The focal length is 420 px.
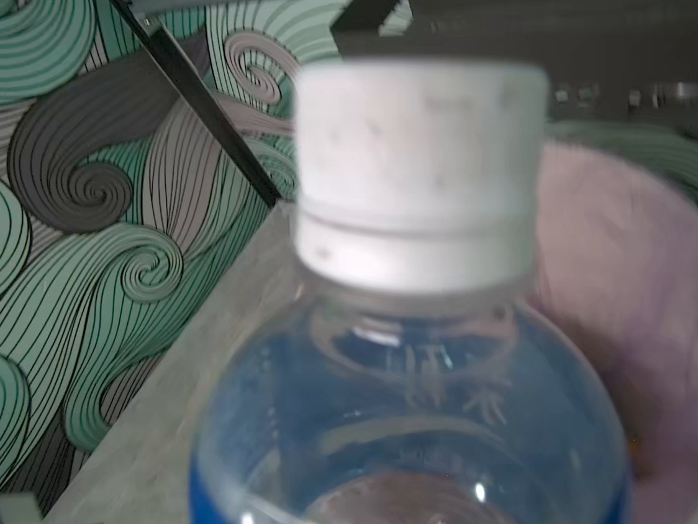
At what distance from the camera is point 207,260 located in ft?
2.861

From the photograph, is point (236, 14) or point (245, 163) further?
point (245, 163)

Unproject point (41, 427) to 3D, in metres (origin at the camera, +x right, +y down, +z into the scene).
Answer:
(-0.465, 0.238, 0.710)

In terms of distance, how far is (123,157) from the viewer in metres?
0.720

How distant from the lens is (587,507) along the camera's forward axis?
0.069m

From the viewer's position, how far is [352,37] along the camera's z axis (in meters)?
0.294

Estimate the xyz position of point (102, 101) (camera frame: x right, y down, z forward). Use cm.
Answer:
(-36.3, -22.5, 68.1)

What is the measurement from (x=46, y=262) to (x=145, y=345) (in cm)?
20.9

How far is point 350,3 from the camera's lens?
317 millimetres

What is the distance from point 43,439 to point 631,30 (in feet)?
2.893

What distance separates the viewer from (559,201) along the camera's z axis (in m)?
0.307

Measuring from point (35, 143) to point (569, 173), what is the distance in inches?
26.88

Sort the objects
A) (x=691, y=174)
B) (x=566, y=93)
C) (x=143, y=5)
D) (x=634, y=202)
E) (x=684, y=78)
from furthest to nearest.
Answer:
1. (x=143, y=5)
2. (x=691, y=174)
3. (x=634, y=202)
4. (x=566, y=93)
5. (x=684, y=78)

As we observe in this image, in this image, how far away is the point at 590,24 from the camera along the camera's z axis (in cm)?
19.7

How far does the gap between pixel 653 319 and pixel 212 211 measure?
2.510ft

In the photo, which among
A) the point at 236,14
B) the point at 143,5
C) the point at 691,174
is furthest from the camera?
the point at 143,5

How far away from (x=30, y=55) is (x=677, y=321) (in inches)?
30.56

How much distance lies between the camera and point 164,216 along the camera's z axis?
0.790 meters

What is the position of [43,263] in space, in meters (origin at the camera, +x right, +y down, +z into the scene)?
(-0.436, 0.002, 0.671)

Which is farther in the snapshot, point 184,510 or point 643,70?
point 184,510

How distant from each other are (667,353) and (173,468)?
2.086ft

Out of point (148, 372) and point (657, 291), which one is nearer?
point (657, 291)

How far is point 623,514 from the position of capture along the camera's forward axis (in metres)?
0.073
